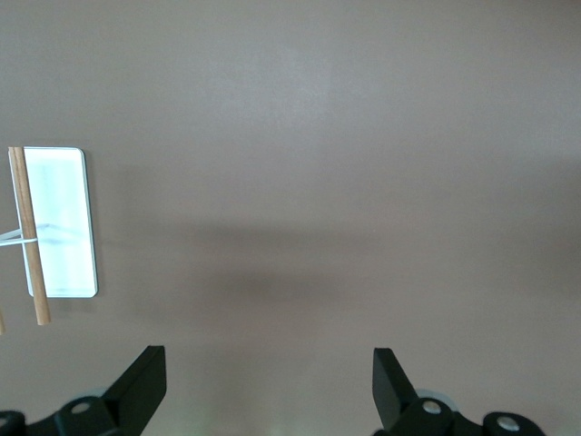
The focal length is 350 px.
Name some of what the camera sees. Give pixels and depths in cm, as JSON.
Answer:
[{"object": "rack", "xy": [62, 222], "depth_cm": 54.4}]

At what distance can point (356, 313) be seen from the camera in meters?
0.60

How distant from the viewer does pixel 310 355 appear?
621mm

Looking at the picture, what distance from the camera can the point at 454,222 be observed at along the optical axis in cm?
56.8

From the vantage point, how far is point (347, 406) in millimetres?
650

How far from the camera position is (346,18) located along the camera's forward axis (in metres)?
0.49

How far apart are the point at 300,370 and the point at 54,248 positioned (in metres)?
0.46

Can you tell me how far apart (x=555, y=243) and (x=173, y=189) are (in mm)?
628

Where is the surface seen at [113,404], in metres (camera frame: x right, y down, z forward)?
(-0.058, 0.059, 0.113)

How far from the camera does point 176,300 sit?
23.13 inches

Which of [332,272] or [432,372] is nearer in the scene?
[332,272]

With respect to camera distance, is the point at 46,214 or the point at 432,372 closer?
the point at 46,214

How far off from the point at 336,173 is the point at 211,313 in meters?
0.31

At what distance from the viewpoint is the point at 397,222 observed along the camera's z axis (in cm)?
56.5

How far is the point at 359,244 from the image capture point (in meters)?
0.57

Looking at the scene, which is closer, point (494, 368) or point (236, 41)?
point (236, 41)

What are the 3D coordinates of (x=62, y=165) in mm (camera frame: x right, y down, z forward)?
(-346, -84, 522)

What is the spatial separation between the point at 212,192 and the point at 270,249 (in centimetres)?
12.9
